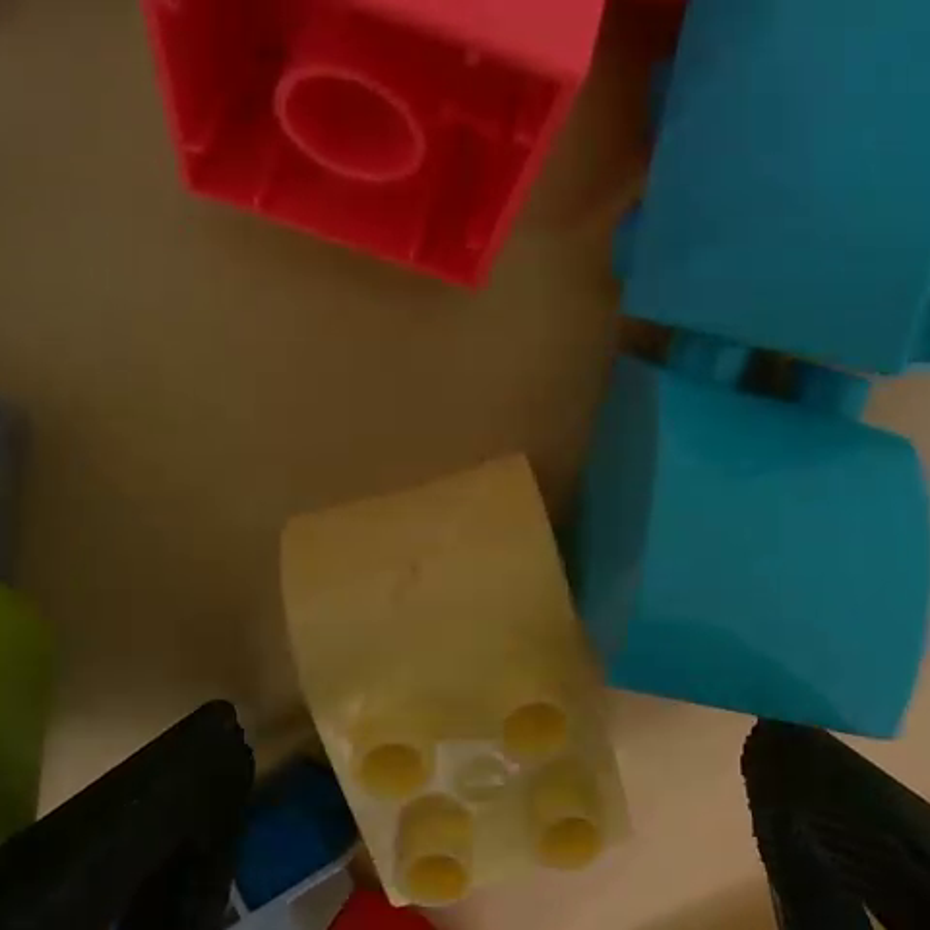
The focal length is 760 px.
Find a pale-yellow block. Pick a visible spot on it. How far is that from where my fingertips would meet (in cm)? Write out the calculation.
Where the fingertips would meet: at (493, 746), depth ≈ 9.5 cm
Pale-yellow block: at (456, 669), depth ≈ 8.6 cm
Forward = object depth - fingertip depth = 8.6 - 9.5 = -0.9 cm
Right of the fingertips ≈ -0.4 cm
Down from the fingertips ≈ -1.2 cm
Straight-line distance = √(forward² + right² + down²) = √((-0.9)² + (-0.4)² + (-1.2)²) = 1.6 cm
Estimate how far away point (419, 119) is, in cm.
6.1
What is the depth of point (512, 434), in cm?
9.7
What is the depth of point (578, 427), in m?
0.098
